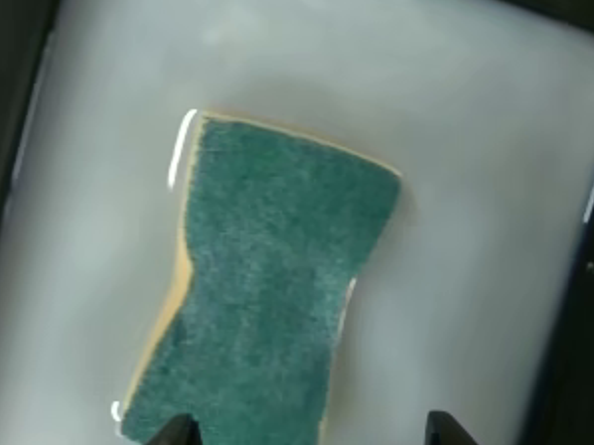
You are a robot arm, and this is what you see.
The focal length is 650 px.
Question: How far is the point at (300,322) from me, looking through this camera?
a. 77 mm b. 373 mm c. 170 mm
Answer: c.

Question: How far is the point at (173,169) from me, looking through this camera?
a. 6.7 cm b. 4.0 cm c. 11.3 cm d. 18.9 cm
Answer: d.

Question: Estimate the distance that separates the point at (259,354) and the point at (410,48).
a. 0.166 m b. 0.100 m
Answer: b.

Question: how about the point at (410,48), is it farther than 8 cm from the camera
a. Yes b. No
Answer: a.

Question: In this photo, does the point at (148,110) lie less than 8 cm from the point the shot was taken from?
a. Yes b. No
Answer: b.

